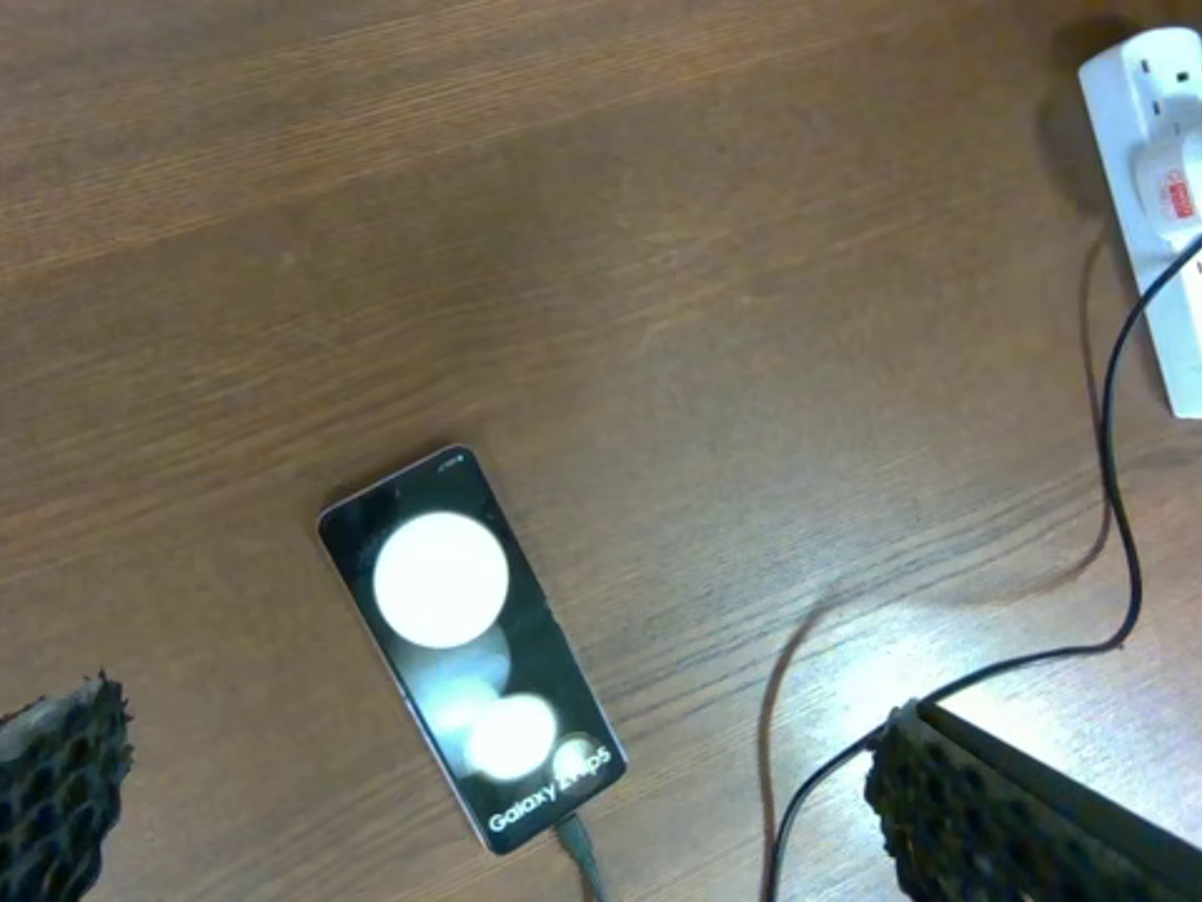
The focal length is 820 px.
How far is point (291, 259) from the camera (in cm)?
33.1
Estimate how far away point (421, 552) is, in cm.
33.4
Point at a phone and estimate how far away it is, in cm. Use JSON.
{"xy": [419, 537], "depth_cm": 33.3}
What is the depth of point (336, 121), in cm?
33.6
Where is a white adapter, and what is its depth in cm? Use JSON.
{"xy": [1198, 176], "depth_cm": 38.8}
